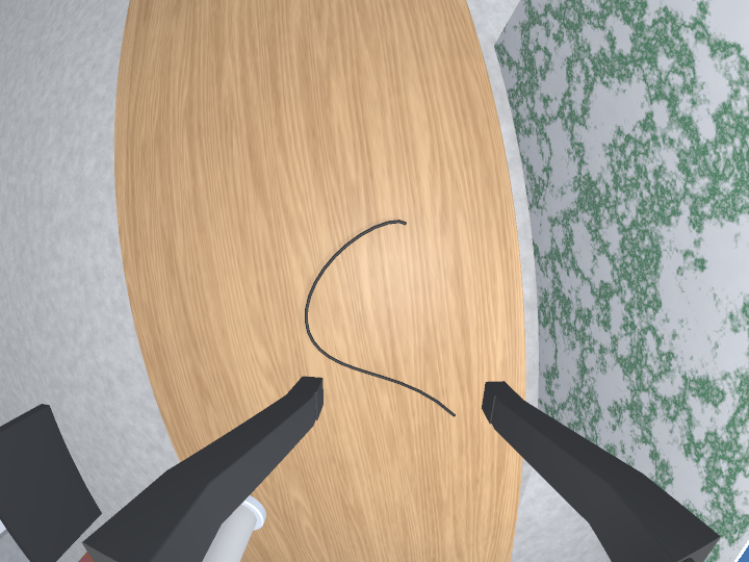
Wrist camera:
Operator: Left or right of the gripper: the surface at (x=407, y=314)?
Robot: Right.
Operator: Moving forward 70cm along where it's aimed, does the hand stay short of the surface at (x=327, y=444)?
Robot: No.
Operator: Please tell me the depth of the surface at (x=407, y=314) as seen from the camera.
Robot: 43.9cm.
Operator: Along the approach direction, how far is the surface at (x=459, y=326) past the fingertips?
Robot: 29.6cm.
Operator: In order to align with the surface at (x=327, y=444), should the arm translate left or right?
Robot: Left.
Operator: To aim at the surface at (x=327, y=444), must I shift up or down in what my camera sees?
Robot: Down.
